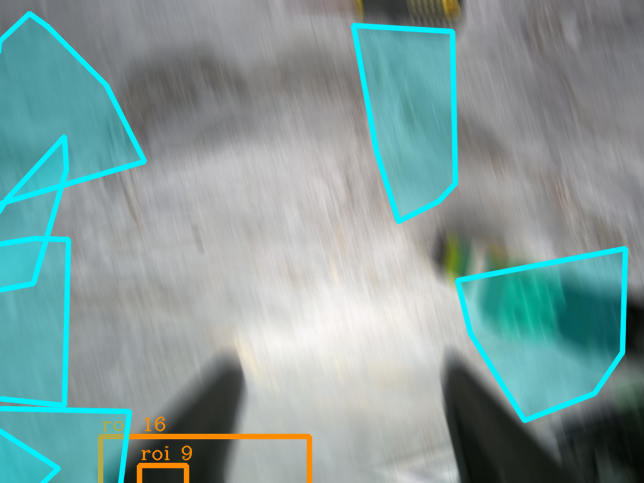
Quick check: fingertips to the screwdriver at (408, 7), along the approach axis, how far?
Approximately 226 mm
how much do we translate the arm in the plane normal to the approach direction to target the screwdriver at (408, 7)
Right by 55 mm, up by 126 mm
